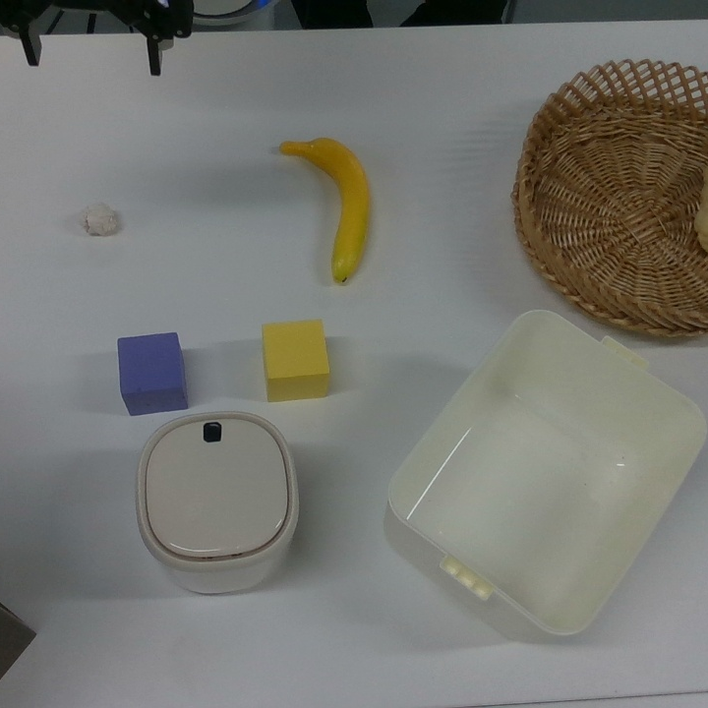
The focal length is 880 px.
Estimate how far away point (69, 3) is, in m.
0.608
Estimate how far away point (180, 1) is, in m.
0.601
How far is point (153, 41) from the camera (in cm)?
64.0
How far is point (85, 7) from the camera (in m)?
0.612
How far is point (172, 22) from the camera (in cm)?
61.9
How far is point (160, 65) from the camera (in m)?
0.667
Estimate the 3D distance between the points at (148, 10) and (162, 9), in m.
0.011
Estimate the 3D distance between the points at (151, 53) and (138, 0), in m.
0.043
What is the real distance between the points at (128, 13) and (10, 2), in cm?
9.2
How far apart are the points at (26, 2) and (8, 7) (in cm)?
2.7
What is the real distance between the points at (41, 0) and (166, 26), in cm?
8.7
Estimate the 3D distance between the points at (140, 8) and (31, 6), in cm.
7.4
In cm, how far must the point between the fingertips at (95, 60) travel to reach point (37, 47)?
4.4
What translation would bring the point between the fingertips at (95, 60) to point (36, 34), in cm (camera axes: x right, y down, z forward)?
-4.1, -1.5, -1.4
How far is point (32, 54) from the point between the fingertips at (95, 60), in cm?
4.7
